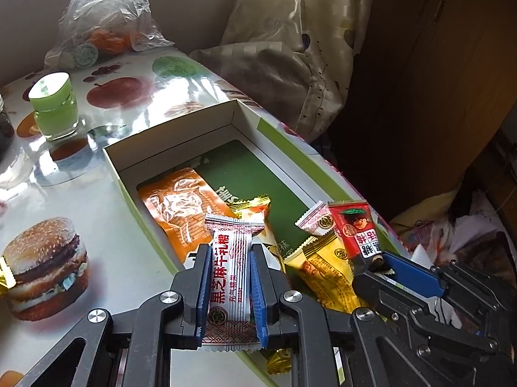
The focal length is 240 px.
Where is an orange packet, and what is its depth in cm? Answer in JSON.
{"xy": [178, 201], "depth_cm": 18.4}
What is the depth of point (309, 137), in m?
0.56
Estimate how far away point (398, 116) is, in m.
0.65
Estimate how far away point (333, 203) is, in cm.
15.6
